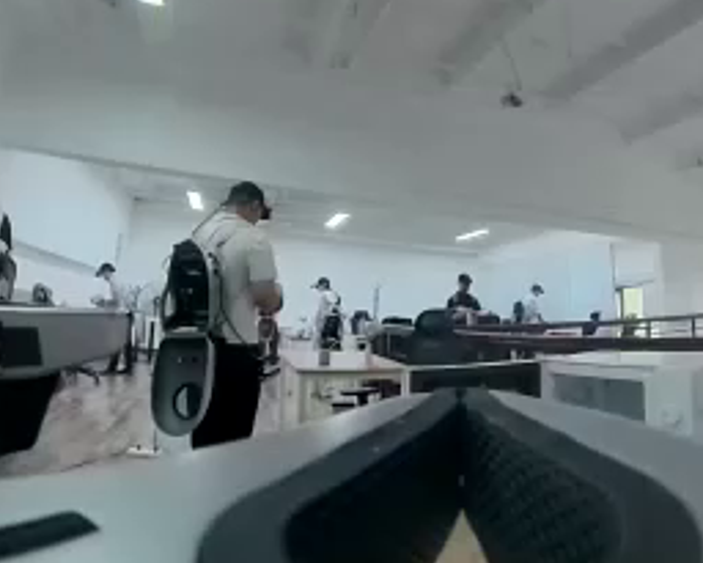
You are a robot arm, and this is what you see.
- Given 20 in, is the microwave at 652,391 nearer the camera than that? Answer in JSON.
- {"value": false}
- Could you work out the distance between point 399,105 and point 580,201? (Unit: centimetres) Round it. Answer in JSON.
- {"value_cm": 256}
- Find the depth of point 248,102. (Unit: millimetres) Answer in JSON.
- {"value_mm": 3667}
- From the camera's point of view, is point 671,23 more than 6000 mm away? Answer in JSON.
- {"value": false}
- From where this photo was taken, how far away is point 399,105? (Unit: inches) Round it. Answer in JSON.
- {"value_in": 157}
